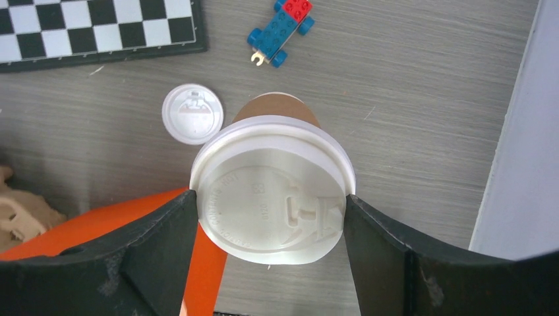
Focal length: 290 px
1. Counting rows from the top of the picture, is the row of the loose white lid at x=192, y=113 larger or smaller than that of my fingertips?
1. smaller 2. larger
1. smaller
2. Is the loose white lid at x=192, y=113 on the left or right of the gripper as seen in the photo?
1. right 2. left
2. left
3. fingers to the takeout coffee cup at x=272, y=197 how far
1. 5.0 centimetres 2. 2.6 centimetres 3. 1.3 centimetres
3. 1.3 centimetres
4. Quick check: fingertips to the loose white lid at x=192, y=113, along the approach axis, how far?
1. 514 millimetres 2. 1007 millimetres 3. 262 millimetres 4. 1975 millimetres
3. 262 millimetres
